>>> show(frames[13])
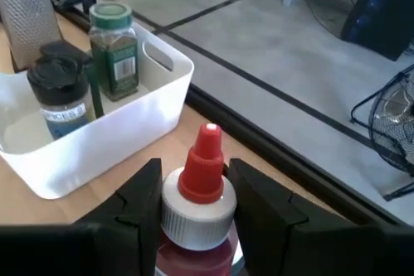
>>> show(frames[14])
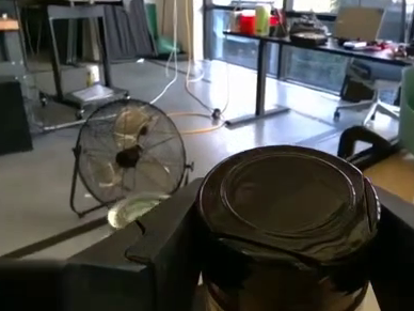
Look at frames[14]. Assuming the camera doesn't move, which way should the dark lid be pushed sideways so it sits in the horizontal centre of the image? Left.
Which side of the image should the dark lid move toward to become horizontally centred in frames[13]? Right.
